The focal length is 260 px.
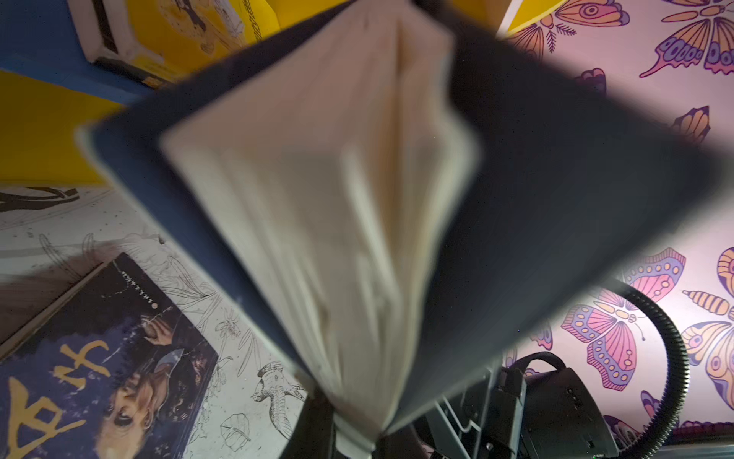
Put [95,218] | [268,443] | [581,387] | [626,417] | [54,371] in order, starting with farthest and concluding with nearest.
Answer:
[626,417], [268,443], [95,218], [581,387], [54,371]

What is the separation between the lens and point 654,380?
21.68 inches

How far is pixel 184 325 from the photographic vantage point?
264 mm

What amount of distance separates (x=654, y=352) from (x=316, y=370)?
83.8 cm

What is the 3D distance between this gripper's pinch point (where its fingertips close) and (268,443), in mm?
340

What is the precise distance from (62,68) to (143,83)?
0.125 ft

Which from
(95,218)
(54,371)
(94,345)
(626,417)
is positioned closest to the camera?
(54,371)

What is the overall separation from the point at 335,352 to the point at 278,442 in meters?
0.385

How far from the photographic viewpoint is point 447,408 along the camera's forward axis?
0.519ft

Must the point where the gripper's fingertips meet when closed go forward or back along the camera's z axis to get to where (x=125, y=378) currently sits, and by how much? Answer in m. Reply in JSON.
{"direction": "forward", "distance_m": 0.101}

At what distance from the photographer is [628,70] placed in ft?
1.727

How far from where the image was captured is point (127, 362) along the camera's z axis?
0.201 meters

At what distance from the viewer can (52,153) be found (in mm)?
217

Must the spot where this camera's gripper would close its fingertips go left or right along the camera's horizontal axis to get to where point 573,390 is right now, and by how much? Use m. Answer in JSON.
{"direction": "right", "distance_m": 0.180}

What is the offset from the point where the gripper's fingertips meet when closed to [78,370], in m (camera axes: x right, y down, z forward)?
(-0.178, 0.039, 0.074)

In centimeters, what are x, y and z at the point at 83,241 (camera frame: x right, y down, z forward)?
(-23.7, 1.5, 22.7)

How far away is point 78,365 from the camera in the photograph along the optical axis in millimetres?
169

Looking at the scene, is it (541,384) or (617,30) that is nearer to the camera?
(541,384)

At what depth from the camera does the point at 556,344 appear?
1.940 ft

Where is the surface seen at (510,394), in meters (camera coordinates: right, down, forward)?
(0.103, 0.104, 0.167)

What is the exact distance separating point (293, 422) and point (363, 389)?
1.329 ft

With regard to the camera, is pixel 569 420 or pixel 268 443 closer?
pixel 569 420

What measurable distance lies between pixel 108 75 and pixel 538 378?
37.2 cm

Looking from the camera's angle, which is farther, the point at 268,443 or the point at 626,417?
the point at 626,417

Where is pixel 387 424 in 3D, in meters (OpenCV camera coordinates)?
(0.009, 0.045, 0.063)

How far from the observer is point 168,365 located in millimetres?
233

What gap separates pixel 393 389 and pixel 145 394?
23.8 centimetres
